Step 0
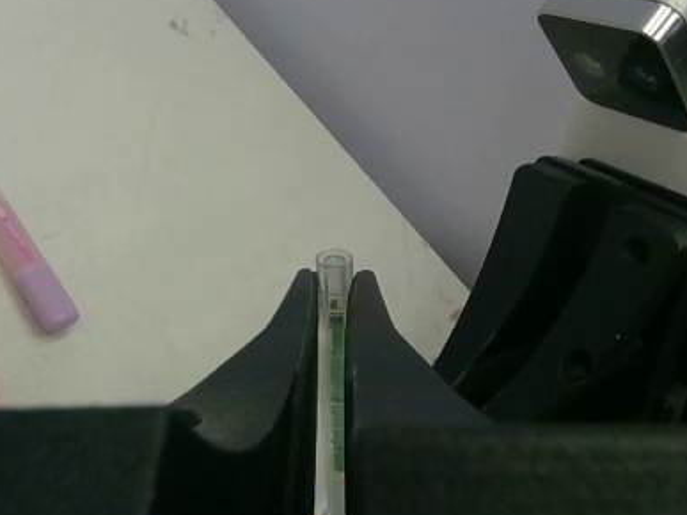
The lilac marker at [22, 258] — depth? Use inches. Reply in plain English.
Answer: In this image, the depth of the lilac marker at [22, 258] is roughly 18 in.
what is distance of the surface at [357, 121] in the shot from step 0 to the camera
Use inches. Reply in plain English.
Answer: Seen from the camera, the surface at [357, 121] in the shot from step 0 lies at a depth of 33 in.
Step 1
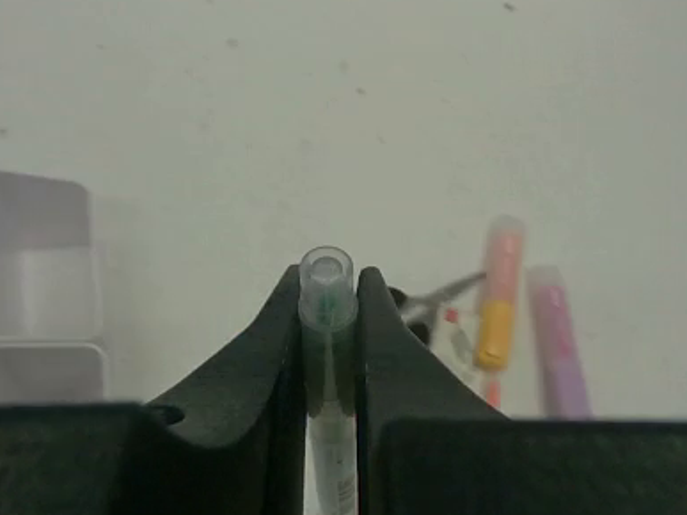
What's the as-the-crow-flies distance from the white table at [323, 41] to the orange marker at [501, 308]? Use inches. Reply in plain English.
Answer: The vector from the white table at [323, 41] to the orange marker at [501, 308] has a length of 10 in.
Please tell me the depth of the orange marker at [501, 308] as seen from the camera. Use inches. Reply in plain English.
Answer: From where the picture was taken, the orange marker at [501, 308] is about 19 in away.
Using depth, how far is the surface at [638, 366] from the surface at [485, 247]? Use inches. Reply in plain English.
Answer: From the surface at [638, 366] to the surface at [485, 247] it is 5 in.
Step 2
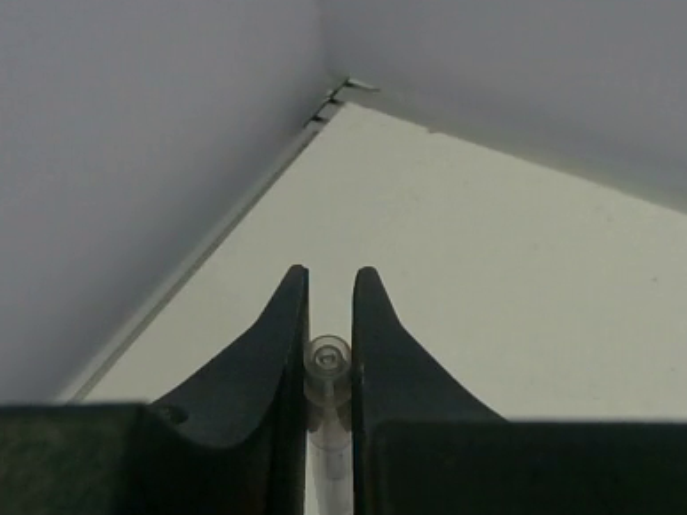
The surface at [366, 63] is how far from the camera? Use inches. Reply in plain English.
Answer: The camera is separated from the surface at [366, 63] by 26 in.
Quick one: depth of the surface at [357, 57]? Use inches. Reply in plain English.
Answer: The camera is separated from the surface at [357, 57] by 26 in.
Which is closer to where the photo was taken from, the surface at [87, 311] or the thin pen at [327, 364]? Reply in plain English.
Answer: In this photo, of the surface at [87, 311] and the thin pen at [327, 364], the one closer to the camera is the thin pen at [327, 364].
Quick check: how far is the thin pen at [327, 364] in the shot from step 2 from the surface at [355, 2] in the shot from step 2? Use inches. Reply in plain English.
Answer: Measured in 3D, the distance from the thin pen at [327, 364] in the shot from step 2 to the surface at [355, 2] in the shot from step 2 is 22 in.
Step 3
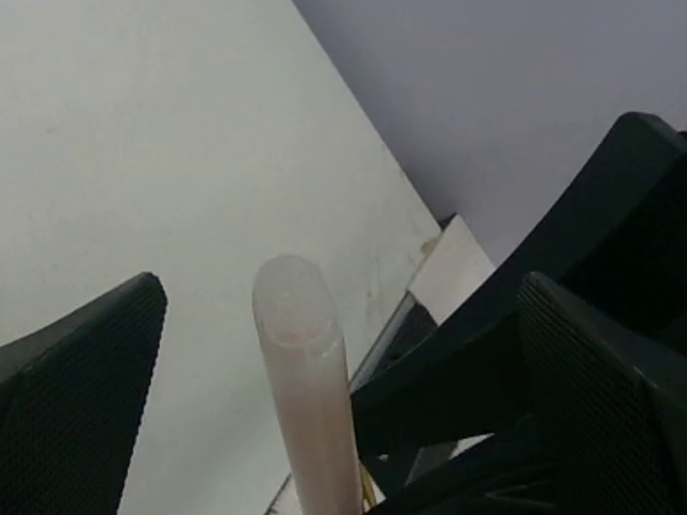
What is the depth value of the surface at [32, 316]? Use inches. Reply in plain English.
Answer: From where the picture was taken, the surface at [32, 316] is about 15 in away.
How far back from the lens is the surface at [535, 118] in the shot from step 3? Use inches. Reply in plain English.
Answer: Seen from the camera, the surface at [535, 118] in the shot from step 3 lies at a depth of 30 in.
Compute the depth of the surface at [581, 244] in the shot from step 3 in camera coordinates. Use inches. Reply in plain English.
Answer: The camera depth at the surface at [581, 244] in the shot from step 3 is 7 in.
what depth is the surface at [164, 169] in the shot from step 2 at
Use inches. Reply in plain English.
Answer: The range from the camera to the surface at [164, 169] in the shot from step 2 is 21 in.
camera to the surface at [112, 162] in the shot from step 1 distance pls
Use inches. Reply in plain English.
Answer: In camera coordinates, the surface at [112, 162] in the shot from step 1 has a depth of 19 in.
